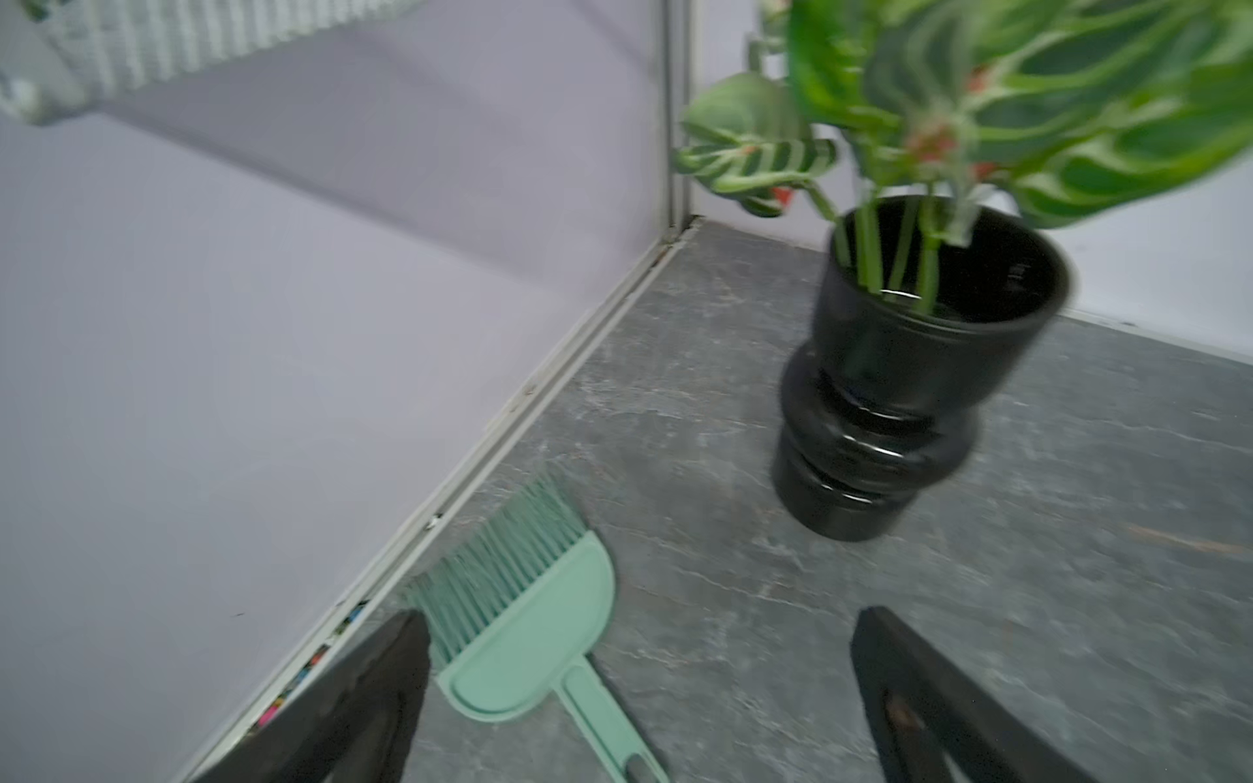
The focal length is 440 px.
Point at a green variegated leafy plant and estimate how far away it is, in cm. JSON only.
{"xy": [1016, 102], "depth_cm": 9.0}
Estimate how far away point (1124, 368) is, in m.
0.360
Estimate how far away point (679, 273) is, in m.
0.488
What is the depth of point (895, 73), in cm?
10.0
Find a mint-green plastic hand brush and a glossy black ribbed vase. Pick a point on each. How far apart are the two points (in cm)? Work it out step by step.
Mint-green plastic hand brush: at (536, 624), depth ≈ 27.2 cm
Glossy black ribbed vase: at (895, 406), depth ≈ 21.1 cm
Difference in the image plane ≈ 22.6 cm
Depth difference = 27.2 - 21.1 = 6.1 cm
Distance = √(difference in the image plane² + depth difference²) = √(22.6² + 6.1²) = 23.4 cm
